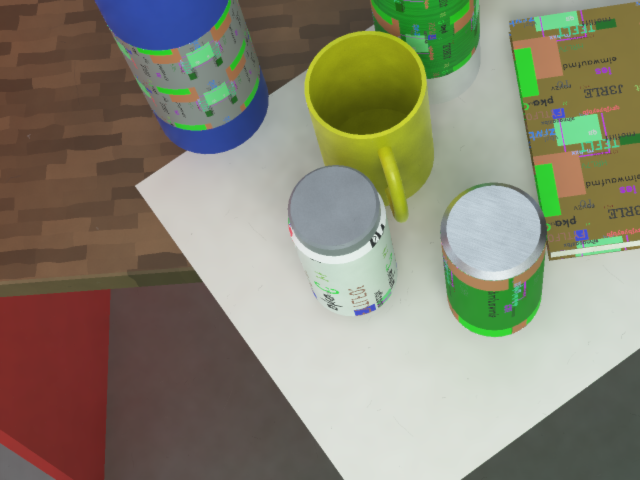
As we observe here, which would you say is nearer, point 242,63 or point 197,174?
point 242,63

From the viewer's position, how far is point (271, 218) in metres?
0.962

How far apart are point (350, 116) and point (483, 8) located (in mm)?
138

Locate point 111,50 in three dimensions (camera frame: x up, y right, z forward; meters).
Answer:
(0.151, -0.166, 1.036)

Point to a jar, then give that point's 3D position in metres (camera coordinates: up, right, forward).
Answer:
(343, 239), at (0.000, 0.015, 0.809)

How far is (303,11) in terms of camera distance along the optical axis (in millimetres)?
1027

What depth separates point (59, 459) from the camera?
1508mm

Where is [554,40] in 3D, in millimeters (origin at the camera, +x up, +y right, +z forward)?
(149, 175, 969)

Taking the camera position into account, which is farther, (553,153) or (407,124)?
(553,153)

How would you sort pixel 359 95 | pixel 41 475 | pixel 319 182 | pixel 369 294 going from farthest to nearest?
pixel 41 475, pixel 359 95, pixel 369 294, pixel 319 182

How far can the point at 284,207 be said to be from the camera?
0.964 m

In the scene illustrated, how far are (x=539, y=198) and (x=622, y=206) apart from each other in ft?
0.199

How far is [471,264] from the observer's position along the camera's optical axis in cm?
79.9

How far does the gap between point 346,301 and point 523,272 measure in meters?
0.143

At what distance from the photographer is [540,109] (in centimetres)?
94.9

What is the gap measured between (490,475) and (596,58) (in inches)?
31.02

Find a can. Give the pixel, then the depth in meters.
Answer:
(494, 258), 0.798 meters

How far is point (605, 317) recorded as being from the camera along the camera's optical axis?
2.957ft

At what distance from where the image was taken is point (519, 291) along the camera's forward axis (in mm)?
826
